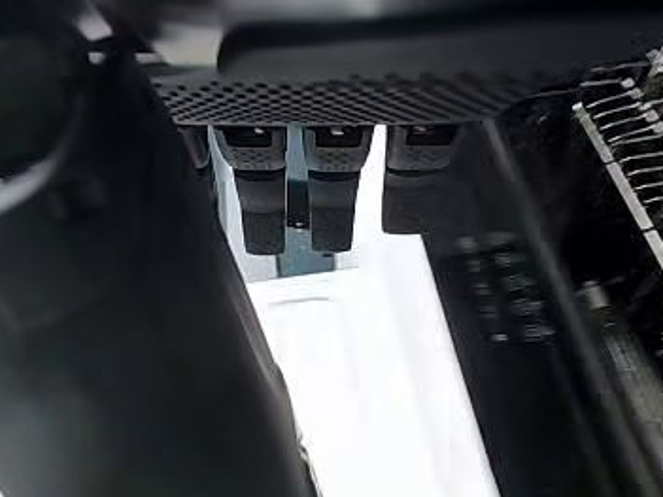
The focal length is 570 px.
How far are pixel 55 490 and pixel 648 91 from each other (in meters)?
0.689

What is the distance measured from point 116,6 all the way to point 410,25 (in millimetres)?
25

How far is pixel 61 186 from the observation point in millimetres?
48

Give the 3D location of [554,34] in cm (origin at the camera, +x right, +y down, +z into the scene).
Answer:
(2.0, -1.9, 5.4)

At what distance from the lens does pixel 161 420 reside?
2.30 inches

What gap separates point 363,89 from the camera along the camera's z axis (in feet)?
0.239

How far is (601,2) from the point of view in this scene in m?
0.052

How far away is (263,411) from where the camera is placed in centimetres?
6.8

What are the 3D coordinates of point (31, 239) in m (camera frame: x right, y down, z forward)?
(-0.026, -0.001, 0.048)

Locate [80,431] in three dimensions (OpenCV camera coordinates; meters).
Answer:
(-0.025, 0.019, 0.056)

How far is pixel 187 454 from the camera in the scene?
0.061 meters

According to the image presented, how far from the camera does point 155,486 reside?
61 mm

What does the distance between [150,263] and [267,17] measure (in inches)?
0.99

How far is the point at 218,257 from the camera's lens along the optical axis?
0.064 m

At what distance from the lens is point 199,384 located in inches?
2.37
